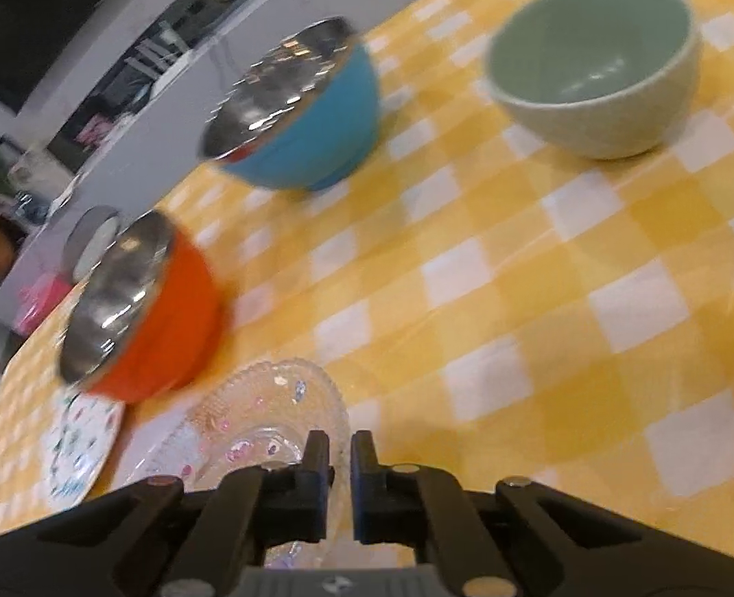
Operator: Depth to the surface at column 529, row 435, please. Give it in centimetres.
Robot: 16.0cm.
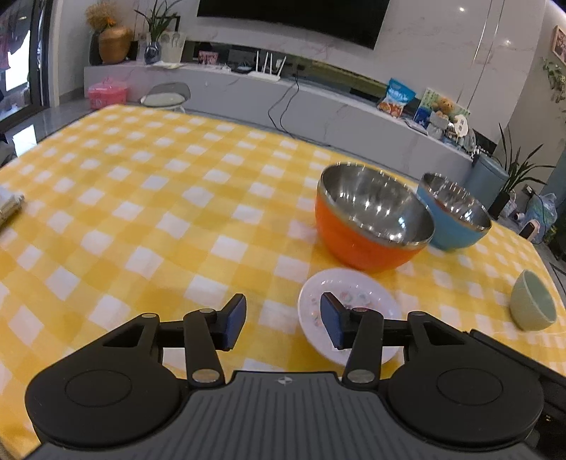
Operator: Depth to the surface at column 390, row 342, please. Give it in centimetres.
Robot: 8.7cm.
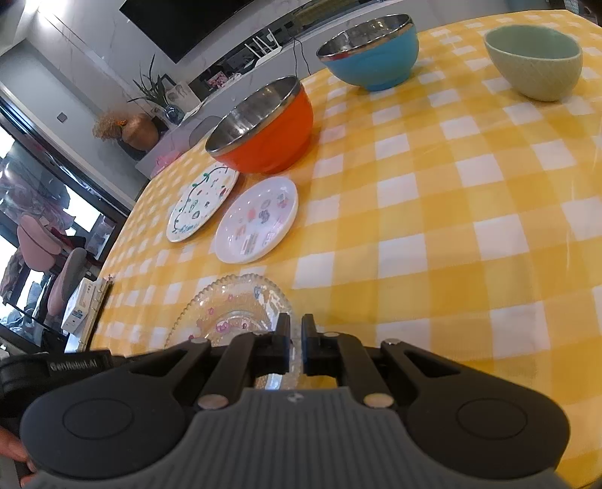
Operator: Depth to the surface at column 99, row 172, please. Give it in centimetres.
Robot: 202.0cm.
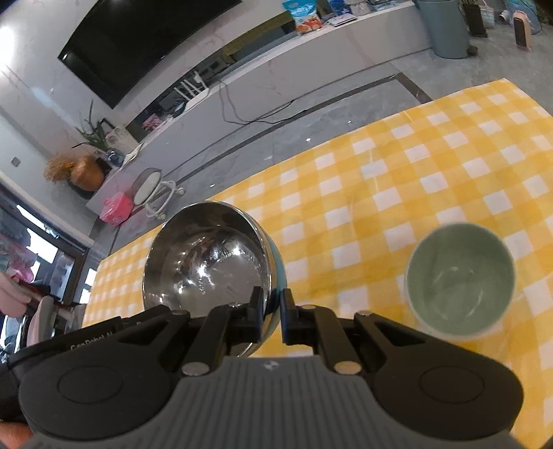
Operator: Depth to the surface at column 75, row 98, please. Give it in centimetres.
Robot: 133.8cm.
